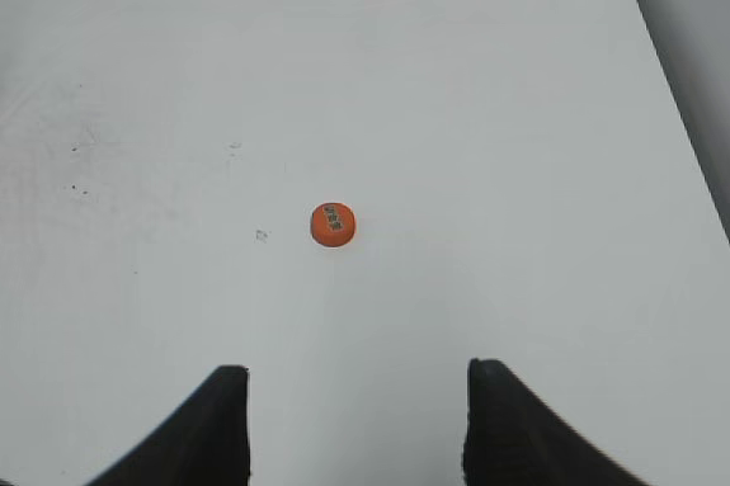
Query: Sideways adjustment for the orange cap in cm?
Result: left: 1.4 cm
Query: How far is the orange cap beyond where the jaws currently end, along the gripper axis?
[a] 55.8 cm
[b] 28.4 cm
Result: [b]
